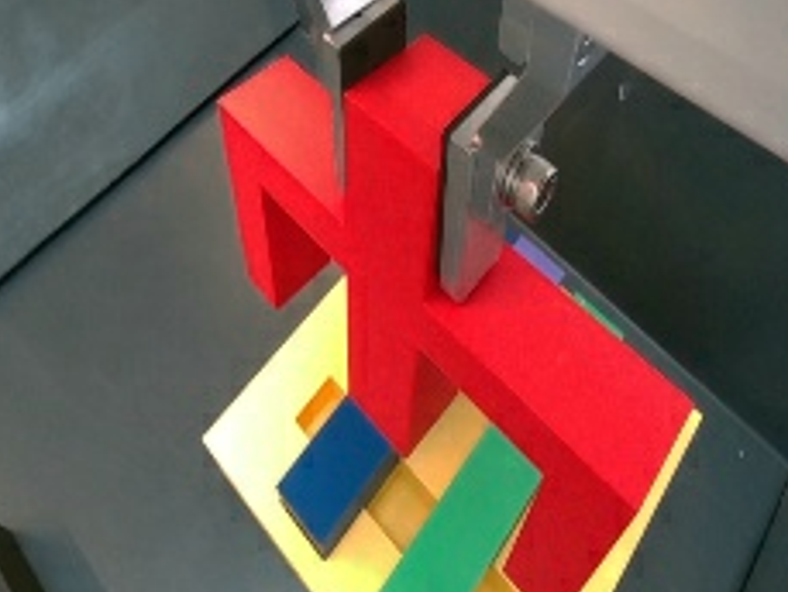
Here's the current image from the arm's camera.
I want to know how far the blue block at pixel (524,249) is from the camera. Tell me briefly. Approximately 31.0 centimeters.
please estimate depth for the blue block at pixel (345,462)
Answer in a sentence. It's about 30.8 centimeters away.
